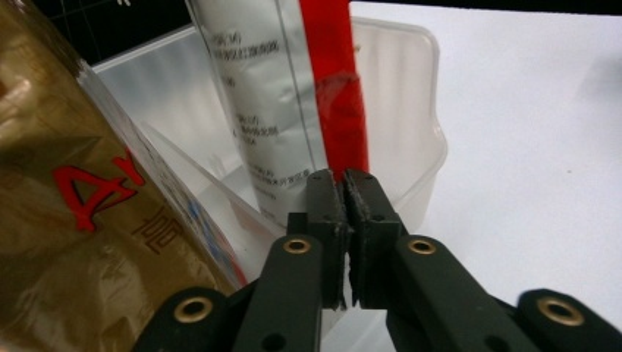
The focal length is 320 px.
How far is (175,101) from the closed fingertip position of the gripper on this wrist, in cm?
12.1

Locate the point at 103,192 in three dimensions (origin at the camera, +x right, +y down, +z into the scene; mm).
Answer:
(-40, 3, 60)

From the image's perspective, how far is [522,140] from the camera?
209mm

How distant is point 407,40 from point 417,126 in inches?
1.55

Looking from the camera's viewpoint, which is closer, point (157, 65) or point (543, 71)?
point (157, 65)

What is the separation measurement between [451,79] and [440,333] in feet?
0.89

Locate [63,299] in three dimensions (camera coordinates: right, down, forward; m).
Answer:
(-0.049, 0.025, 0.063)

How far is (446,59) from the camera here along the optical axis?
30.5cm

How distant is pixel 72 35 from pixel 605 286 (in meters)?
1.85

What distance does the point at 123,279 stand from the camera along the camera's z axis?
0.07 metres

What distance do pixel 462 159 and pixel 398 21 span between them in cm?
26.2

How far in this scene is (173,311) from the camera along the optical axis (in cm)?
5.2

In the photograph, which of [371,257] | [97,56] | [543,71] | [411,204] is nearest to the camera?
[371,257]

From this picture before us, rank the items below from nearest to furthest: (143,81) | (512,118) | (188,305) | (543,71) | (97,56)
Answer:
(188,305) → (143,81) → (512,118) → (543,71) → (97,56)

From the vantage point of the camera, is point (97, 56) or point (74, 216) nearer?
point (74, 216)

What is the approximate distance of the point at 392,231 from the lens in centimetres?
7.3

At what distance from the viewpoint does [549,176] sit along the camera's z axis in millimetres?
184

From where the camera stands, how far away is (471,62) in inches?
11.55

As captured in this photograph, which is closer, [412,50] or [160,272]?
[160,272]

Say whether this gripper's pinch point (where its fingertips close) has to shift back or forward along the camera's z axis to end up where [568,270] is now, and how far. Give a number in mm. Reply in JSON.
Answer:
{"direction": "forward", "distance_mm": 31}

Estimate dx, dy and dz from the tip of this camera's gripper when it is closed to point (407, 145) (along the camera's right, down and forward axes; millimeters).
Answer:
(39, -23, 48)

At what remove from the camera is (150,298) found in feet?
0.22

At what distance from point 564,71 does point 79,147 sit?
334 mm

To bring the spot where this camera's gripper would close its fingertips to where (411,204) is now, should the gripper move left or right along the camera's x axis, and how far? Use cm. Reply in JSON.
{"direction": "right", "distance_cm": 3.1}

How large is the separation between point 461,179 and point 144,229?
0.18 metres

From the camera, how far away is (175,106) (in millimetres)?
182

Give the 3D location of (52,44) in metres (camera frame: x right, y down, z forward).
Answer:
(-0.050, -0.026, 0.061)
